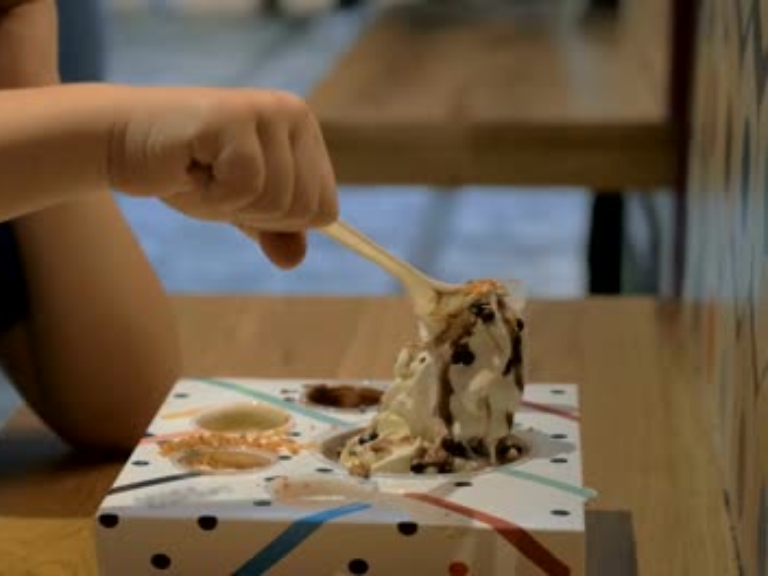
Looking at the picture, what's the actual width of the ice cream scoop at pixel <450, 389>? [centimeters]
5.8 centimeters
